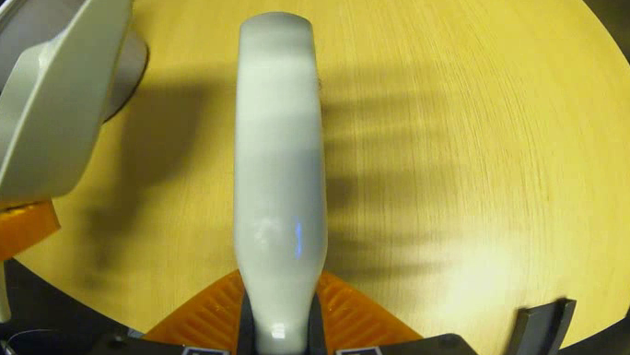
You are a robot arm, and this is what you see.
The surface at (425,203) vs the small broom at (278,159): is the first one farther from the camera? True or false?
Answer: true
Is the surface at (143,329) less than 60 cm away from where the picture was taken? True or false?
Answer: true
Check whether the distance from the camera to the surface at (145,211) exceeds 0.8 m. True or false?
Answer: false
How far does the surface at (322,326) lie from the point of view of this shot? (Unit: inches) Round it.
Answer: 4 in
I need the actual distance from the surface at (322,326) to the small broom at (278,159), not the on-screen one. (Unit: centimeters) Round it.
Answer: 7 cm
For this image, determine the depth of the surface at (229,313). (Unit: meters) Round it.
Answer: 0.10 m
